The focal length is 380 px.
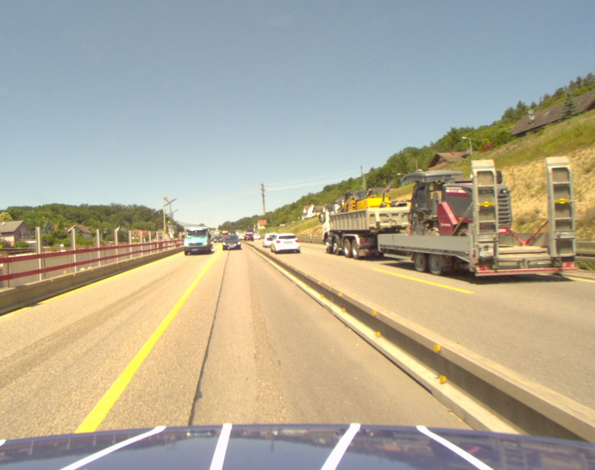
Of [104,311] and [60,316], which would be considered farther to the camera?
[104,311]

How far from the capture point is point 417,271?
15.0m

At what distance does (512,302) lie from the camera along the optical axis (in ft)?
29.6

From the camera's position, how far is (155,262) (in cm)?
2244

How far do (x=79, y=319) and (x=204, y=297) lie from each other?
3.23 metres

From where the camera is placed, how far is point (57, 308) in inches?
327

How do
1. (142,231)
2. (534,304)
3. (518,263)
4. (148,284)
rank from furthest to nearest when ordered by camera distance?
1. (142,231)
2. (148,284)
3. (518,263)
4. (534,304)

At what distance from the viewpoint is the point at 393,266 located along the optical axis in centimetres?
1683

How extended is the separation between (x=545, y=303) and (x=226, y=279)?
8.80 m

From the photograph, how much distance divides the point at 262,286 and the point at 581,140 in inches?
989

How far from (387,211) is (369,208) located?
73.1 inches

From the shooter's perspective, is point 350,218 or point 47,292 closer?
point 47,292

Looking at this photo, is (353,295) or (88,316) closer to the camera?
(88,316)

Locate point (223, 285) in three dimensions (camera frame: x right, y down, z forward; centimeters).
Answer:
(-250, 161, 1197)

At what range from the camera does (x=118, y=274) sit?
1510cm

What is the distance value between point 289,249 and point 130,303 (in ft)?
55.7

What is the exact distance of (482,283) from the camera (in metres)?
11.7

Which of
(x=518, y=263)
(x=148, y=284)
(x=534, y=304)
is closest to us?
(x=534, y=304)

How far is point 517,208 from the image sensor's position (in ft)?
31.1

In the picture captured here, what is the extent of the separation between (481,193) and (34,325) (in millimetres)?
11542

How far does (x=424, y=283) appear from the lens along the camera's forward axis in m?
11.8

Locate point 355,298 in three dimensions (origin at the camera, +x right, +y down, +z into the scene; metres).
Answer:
(1.26, 1.52, 9.49)

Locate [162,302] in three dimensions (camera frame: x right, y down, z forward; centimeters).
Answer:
(-343, 170, 898)
